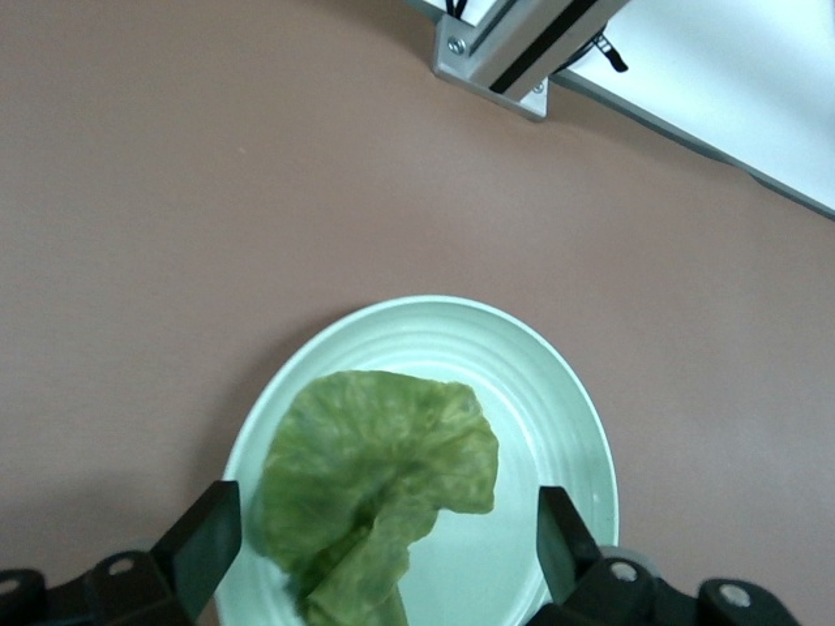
(1) how much do we translate the arm in the plane perpendicular to the gripper's axis to target the green plate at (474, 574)
Use mm. Answer in a sentence.
Solution: To center the green plate on the tool axis, the gripper moves 36 millimeters to the right and 68 millimeters down.
(2) Measure how far the lettuce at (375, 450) is from the gripper's fingertips. Use mm. Tell me briefly.
Solution: The lettuce lies roughly 44 millimeters from the fingertips.
(3) Along the gripper's pointing direction, how far is the fingertip plane from the green plate in mm? Answer in a sentence.
Solution: The remaining forward travel before the fingers are even with the green plate is 73 millimeters.
